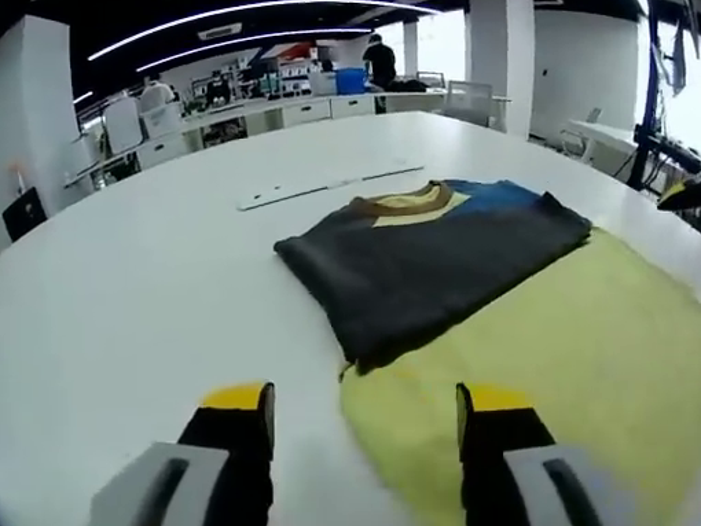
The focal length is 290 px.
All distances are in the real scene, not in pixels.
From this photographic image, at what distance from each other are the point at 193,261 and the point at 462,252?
273mm

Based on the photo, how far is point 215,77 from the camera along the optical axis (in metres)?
4.57

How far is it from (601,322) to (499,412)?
0.564 ft

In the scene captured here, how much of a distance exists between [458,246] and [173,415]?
264 millimetres

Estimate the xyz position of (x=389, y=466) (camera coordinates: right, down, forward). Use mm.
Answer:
(18, 100, 116)

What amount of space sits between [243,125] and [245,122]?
0.171 ft

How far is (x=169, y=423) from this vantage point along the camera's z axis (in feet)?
0.46

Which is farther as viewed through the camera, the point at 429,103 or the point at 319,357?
the point at 429,103

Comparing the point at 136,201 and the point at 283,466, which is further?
the point at 136,201

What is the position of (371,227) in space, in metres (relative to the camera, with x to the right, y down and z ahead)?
(0.021, -0.036, 0.287)

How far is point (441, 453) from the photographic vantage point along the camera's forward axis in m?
0.12

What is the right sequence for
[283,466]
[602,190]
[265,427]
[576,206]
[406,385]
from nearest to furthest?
1. [265,427]
2. [283,466]
3. [406,385]
4. [576,206]
5. [602,190]

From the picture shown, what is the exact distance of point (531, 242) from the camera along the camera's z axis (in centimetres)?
24.5

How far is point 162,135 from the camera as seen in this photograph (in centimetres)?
169.6

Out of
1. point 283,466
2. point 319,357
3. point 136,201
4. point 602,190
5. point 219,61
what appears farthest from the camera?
point 219,61

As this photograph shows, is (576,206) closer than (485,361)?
No

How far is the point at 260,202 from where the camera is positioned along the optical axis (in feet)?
1.25

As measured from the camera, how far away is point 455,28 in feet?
11.81

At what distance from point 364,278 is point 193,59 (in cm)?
678.1

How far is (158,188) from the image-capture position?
531mm

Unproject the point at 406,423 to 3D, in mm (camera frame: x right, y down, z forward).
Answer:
(28, 83, 132)

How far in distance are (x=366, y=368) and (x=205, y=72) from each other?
6746mm

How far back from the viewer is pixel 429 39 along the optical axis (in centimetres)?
421.6
